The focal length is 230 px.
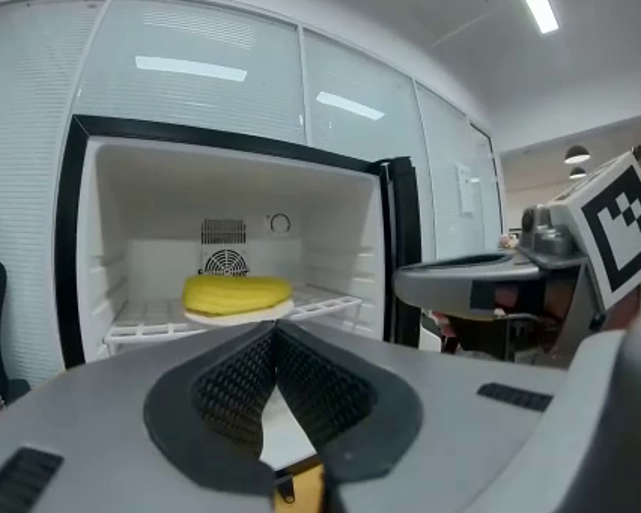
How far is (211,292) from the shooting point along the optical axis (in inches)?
9.85

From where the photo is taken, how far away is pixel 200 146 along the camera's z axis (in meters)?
0.177

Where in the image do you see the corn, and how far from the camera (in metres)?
(236, 295), 0.265 metres

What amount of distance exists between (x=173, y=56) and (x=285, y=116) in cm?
59.4

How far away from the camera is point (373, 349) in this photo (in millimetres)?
87

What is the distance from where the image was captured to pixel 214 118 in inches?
29.32

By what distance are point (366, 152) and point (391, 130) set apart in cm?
34.5

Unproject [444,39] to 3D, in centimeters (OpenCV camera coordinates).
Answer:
(161.8, -239.2, 183.5)

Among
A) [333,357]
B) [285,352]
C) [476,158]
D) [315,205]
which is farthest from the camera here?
[476,158]

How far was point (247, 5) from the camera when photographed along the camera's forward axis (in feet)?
2.398

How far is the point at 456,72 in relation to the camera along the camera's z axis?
213.0 centimetres

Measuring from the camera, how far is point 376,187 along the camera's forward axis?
1.093 ft

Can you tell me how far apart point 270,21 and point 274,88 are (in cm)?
50.4

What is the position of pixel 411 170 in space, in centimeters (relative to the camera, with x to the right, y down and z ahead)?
(13.7, -12.0, 31.5)

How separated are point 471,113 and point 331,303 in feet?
10.494

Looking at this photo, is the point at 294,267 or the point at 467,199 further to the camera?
the point at 467,199

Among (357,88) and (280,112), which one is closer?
(280,112)

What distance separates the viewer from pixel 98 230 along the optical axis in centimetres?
14.8
